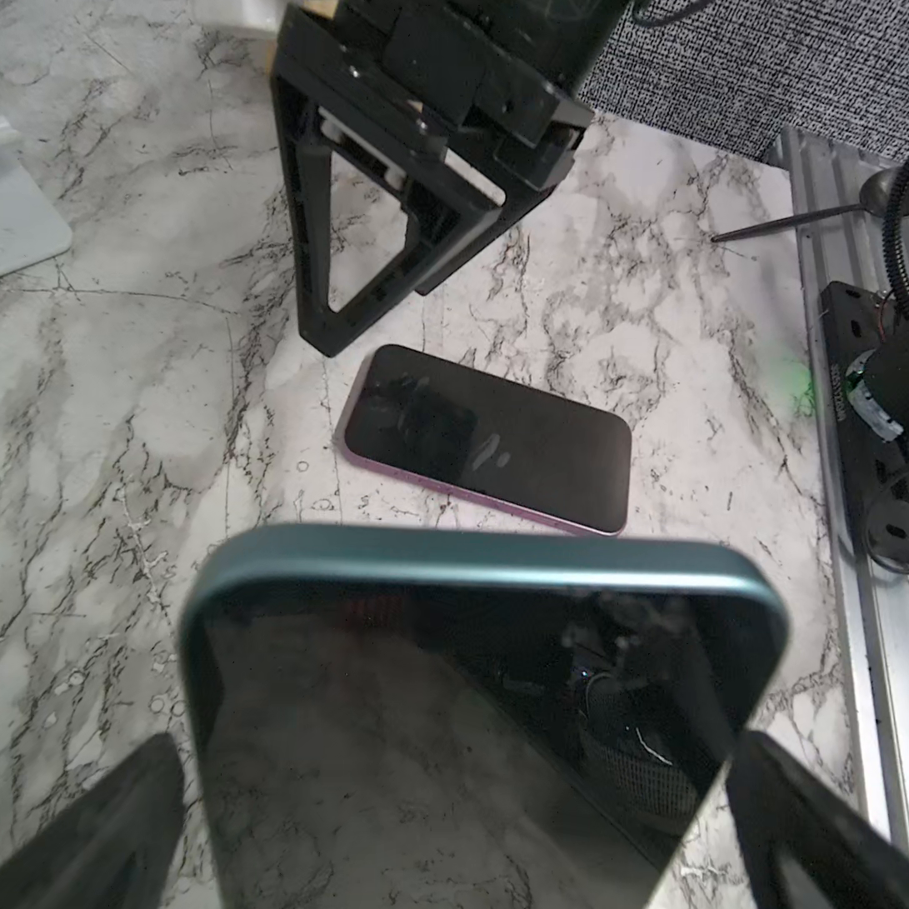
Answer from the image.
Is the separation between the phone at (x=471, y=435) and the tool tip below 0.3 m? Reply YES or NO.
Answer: YES
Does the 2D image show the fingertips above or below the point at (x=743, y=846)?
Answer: above
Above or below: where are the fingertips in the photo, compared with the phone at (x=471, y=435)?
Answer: below
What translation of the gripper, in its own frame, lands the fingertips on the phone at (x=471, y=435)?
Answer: 0.012 m to the right, then 0.035 m down, then 0.195 m forward
